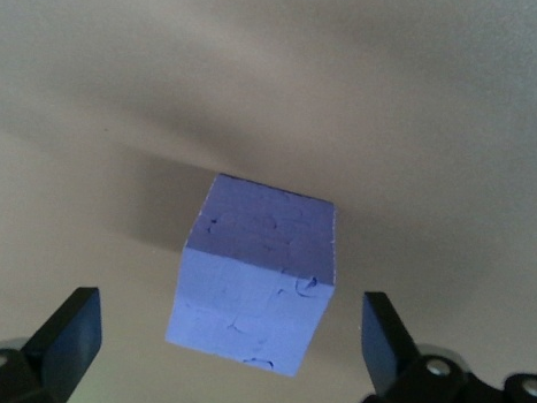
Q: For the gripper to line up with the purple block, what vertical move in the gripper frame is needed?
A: 0.5 in up.
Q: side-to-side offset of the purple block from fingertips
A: 0.4 in right.
